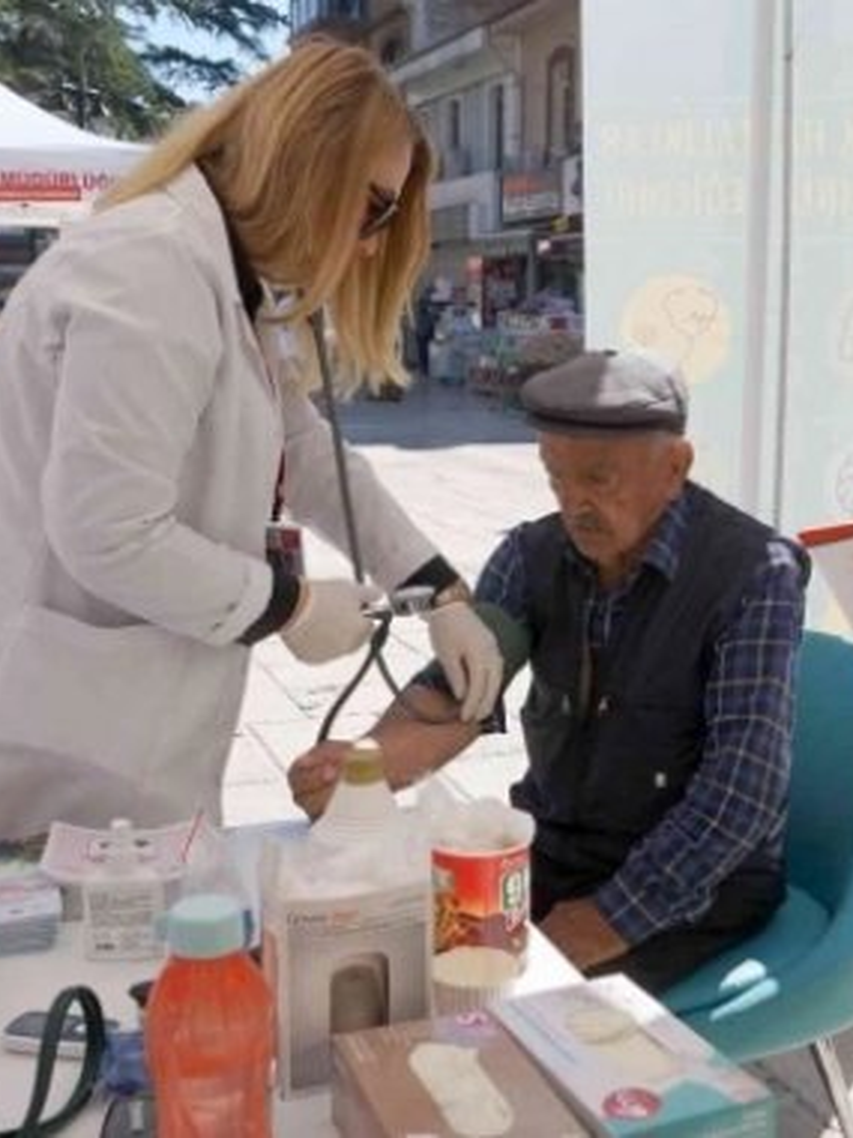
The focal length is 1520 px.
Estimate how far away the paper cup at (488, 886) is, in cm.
143.2
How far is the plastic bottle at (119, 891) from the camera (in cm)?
152.5
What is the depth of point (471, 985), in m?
1.35
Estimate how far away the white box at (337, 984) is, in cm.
129.2
